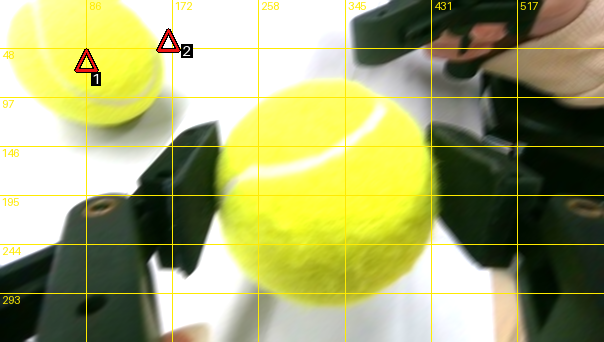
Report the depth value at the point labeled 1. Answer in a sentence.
The z-distance from the camera to the point labeled 1 is 13.6 centimetres.
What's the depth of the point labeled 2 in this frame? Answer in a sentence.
From the lens, the point labeled 2 is about 23.4 centimetres away.
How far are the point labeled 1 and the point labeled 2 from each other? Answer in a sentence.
The distance from the point labeled 1 to the point labeled 2 is 10.9 centimetres.
